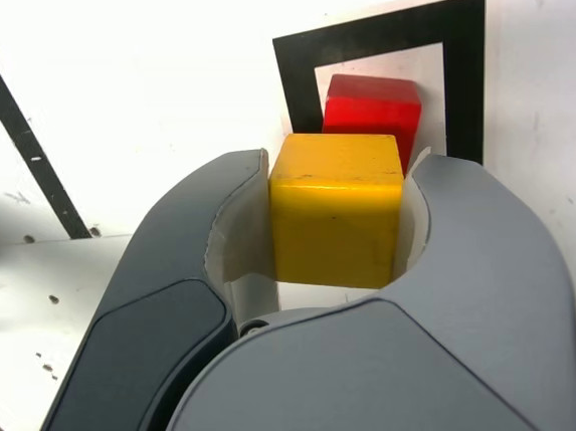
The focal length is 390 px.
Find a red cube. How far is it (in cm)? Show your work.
Position in the image: (367, 104)
Endpoints: (326, 107), (416, 128)
Size in the image = sqrt((416 - 326)**2 + (128 - 107)**2) = 92 px
Actual size ~ 3.9 cm
Depth = focal length * actual size / size in the image = 390 * 3.9 / 92 = 16.5 cm
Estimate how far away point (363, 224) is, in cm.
11.3
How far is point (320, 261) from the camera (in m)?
0.12
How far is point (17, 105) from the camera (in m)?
0.25
